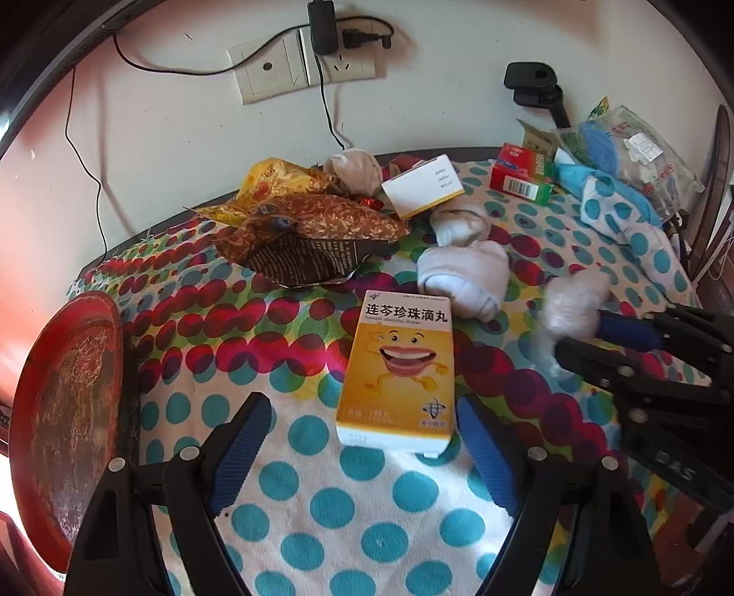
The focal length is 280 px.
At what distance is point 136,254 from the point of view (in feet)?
0.97

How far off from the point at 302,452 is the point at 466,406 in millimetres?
98

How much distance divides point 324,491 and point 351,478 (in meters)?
0.02

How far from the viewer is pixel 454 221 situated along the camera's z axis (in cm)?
19.9

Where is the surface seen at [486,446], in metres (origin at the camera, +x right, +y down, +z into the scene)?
(0.042, 0.045, 0.082)

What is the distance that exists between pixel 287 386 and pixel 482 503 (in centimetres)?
13.7

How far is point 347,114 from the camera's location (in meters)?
0.30

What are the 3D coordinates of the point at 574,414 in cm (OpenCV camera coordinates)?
(13.6, 6.4, 13.6)

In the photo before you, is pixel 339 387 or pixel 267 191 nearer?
pixel 339 387

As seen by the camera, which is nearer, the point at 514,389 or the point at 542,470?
the point at 542,470

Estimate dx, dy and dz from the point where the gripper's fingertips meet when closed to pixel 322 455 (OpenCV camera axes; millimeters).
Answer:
(-23, 45, 15)

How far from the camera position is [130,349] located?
0.19 m

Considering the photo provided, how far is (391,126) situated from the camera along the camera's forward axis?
32.8 cm

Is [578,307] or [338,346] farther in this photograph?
[338,346]

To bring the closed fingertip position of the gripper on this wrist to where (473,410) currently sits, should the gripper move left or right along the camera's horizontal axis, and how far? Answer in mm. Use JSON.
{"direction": "right", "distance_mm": 42}

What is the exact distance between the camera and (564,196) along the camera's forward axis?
0.27 meters

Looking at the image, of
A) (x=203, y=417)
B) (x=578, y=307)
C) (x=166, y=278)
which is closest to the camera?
(x=578, y=307)

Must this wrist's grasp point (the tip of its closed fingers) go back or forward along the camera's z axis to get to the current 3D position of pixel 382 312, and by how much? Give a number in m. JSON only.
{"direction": "forward", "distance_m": 0.026}

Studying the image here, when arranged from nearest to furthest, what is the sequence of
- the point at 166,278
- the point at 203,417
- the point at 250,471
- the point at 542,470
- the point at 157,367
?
1. the point at 542,470
2. the point at 250,471
3. the point at 203,417
4. the point at 157,367
5. the point at 166,278

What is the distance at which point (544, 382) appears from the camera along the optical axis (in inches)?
6.00

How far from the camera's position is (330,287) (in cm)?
21.4

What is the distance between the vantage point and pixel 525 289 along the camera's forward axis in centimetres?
19.6

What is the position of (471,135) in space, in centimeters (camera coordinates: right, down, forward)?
(17.2, -28.4, 35.3)

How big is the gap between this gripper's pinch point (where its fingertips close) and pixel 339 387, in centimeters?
4.0

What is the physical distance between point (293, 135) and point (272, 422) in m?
0.34

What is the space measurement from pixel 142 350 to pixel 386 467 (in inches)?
9.19

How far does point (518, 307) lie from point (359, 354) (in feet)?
0.43
